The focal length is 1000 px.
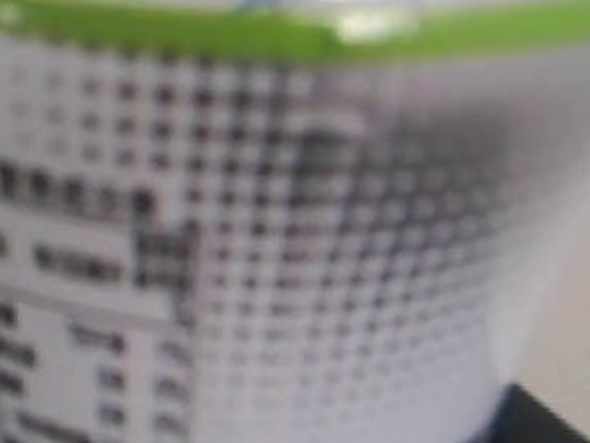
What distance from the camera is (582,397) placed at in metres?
0.24

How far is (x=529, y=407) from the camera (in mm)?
103

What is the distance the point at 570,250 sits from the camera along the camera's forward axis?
28.2 cm

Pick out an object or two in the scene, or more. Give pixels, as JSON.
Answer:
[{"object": "bottle", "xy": [199, 288]}]

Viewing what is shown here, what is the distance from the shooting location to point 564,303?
271 millimetres
